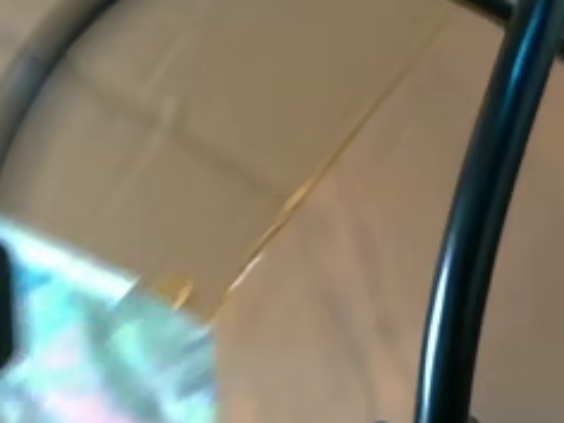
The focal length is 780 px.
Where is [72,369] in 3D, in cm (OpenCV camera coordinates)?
(-26.7, 20.7, 106.6)

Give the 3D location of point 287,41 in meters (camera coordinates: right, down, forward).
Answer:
(0.010, -0.183, 0.846)

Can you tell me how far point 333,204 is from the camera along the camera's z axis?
86.8 centimetres

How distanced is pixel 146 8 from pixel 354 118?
9.95 inches

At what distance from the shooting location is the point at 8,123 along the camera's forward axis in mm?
877

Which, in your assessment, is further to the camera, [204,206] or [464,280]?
[204,206]

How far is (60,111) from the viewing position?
87.2 cm

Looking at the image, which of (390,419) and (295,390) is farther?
(295,390)

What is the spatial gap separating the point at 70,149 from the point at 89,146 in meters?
0.02

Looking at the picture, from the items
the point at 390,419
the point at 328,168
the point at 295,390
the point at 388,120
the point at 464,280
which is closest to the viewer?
the point at 464,280

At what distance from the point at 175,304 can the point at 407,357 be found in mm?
467

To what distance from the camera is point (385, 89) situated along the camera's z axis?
0.88 m

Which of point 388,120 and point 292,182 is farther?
point 292,182

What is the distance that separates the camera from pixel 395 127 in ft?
2.69

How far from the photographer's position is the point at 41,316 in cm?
101.7

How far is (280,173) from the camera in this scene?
928mm

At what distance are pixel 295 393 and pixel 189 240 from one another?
0.952 feet

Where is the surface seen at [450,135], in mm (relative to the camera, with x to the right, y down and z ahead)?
(161, -72, 721)

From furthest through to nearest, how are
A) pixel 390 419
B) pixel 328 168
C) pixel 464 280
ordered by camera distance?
pixel 328 168
pixel 390 419
pixel 464 280

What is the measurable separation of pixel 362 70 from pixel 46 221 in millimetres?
402

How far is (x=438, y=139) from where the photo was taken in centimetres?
73.4

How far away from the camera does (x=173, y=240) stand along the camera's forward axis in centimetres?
96.8

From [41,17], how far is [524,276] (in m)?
0.55
